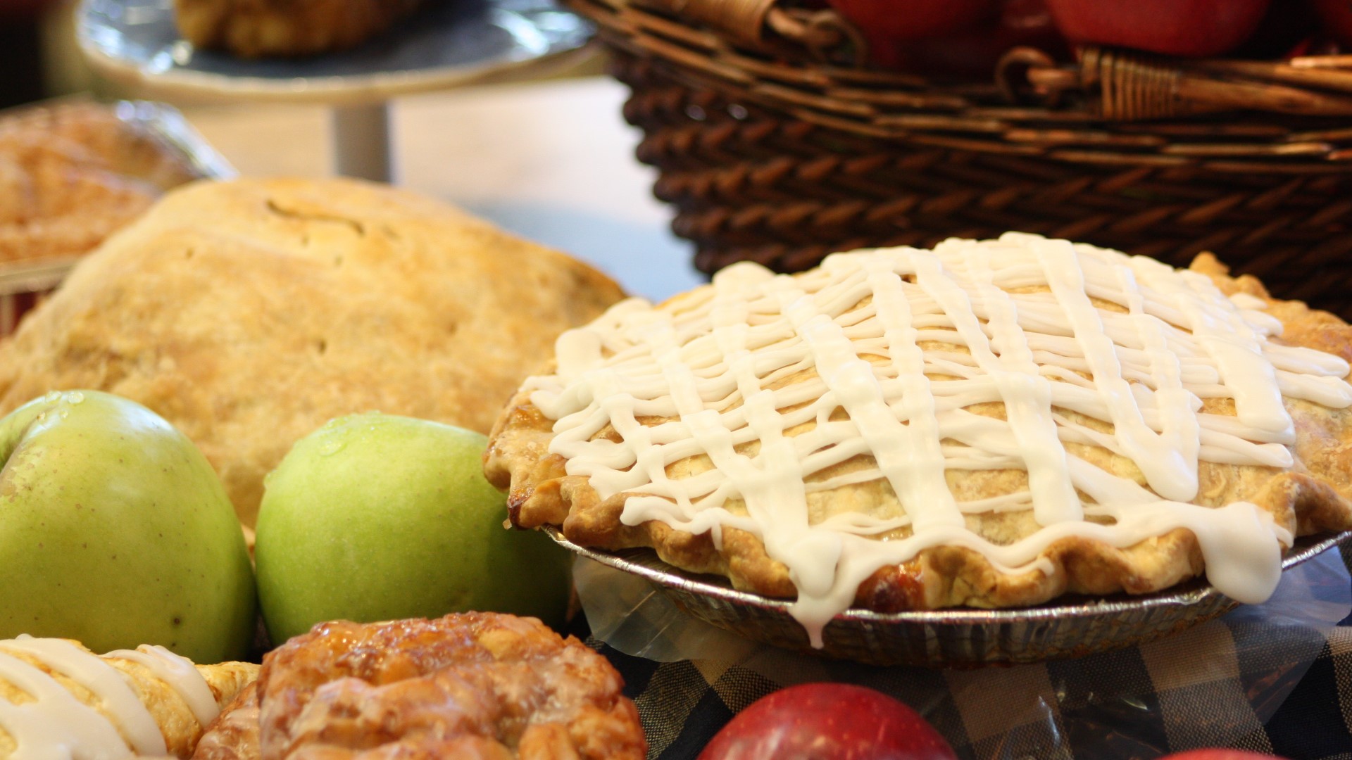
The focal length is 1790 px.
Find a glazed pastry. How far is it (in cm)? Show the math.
Location: (433, 694)
Opposite edges: (222, 714), (631, 702)
Size in pixels = √((631 − 222)² + (714 − 702)²) = 409 px
Actual size ≈ 9.5 cm
Depth = focal length × actual size ÷ size in pixels = 1790 × 9.5 ÷ 409 = 41.6 cm
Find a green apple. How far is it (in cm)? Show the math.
Location: (395, 532)
Opposite edges: (260, 513), (568, 553)
Size in pixels = √((568 − 260)² + (553 − 513)²) = 311 px
Actual size ≈ 8.9 cm
Depth = focal length × actual size ÷ size in pixels = 1790 × 8.9 ÷ 311 = 51.2 cm
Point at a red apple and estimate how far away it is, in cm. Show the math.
Location: (1219, 755)
Opposite edges: (1160, 758), (1284, 759)
Size in pixels = √((1284 − 1160)² + (759 − 758)²) = 124 px
Actual size ≈ 2.8 cm
Depth = focal length × actual size ÷ size in pixels = 1790 × 2.8 ÷ 124 = 40.4 cm
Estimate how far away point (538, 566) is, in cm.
52.6
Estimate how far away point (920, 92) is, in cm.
59.5
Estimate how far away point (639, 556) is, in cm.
45.4
